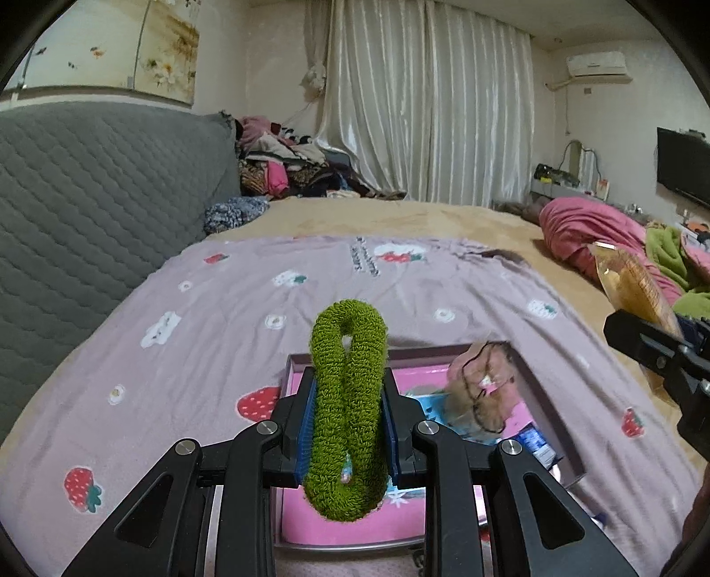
- distance camera to the fuzzy moss-green scrunchie at (348, 408): 3.8 inches.
- depth reading for pixel (216, 336): 15.2 inches.
- the pink tray at (548, 401) z-depth: 9.9 inches.
- the mauve sheet at (248, 311) distance from viewpoint: 17.5 inches.
- front-most of pixel (444, 126), pixel (367, 214): Pixel (367, 214).
- farther target (pixel (464, 303), pixel (204, 237)): Pixel (204, 237).
